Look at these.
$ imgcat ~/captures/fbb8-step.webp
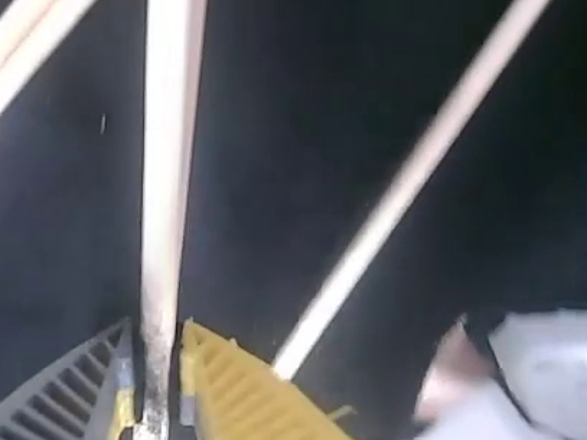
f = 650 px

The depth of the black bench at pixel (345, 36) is 16 cm.
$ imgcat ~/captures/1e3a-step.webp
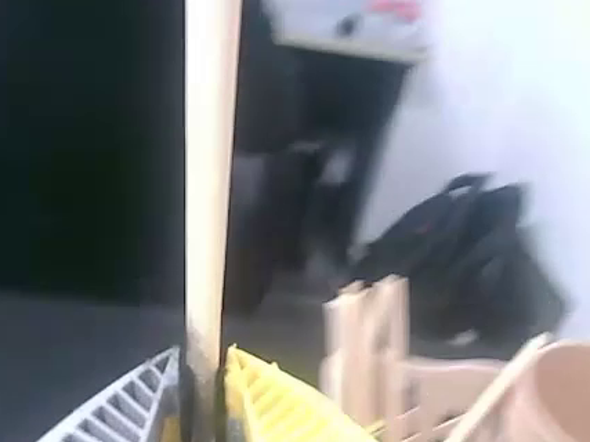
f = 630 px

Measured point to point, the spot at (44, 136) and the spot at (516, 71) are 102 cm apart.
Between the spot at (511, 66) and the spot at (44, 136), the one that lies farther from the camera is the spot at (511, 66).
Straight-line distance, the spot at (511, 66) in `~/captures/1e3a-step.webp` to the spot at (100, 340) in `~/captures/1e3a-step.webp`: 114 cm.
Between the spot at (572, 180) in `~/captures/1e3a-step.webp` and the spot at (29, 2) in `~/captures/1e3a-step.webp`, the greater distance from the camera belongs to the spot at (572, 180) in `~/captures/1e3a-step.webp`.
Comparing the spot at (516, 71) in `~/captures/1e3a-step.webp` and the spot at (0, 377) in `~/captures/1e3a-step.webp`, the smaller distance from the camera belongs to the spot at (0, 377) in `~/captures/1e3a-step.webp`.
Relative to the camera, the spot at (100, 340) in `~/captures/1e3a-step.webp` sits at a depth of 46 cm.
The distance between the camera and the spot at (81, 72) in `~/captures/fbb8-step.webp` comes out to 15 cm.
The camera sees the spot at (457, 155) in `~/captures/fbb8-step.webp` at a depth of 18 cm.
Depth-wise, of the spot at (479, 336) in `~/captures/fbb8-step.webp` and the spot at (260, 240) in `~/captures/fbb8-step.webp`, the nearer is the spot at (260, 240) in `~/captures/fbb8-step.webp`.
